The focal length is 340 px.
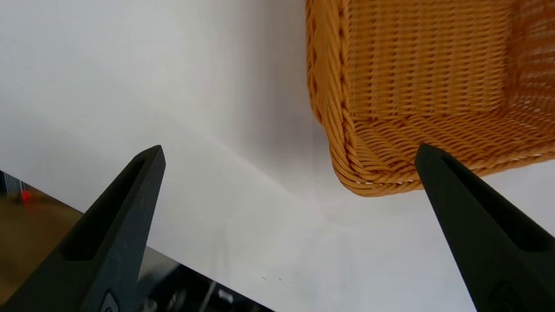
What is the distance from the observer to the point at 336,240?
31.1 centimetres

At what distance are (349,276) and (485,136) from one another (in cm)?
17.6

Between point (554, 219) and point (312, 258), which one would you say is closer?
point (312, 258)

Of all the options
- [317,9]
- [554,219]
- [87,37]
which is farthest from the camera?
[554,219]

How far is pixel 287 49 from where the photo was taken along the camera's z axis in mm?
260

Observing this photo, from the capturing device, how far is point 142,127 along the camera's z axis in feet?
0.75

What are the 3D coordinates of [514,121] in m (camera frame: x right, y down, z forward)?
(0.215, -0.031, 0.306)

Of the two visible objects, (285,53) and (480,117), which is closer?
(285,53)

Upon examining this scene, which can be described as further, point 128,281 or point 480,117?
point 480,117

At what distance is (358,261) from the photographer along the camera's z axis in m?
0.33

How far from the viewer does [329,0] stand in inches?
8.15

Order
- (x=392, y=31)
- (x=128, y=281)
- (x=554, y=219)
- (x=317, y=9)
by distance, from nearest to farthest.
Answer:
1. (x=128, y=281)
2. (x=317, y=9)
3. (x=392, y=31)
4. (x=554, y=219)

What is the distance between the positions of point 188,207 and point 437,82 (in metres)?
0.24

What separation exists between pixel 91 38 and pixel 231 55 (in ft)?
0.30

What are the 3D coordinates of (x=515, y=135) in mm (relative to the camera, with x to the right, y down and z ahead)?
(203, -17, 288)

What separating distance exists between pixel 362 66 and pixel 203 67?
0.432ft

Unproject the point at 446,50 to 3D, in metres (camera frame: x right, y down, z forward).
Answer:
(0.150, -0.093, 0.302)

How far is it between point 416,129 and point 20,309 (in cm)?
28.8

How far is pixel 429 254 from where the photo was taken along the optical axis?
365 mm

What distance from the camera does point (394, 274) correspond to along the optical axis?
0.35m

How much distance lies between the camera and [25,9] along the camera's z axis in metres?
0.19

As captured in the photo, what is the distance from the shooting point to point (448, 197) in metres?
0.10

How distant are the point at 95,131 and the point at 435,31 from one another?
0.932ft
